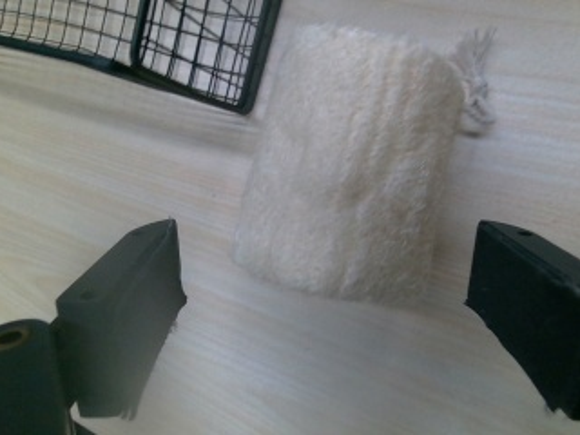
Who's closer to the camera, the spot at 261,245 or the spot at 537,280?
The spot at 537,280.
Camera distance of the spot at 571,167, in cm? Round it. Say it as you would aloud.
Fourteen centimetres.
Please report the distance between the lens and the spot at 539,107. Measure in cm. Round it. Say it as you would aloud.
Fourteen centimetres.
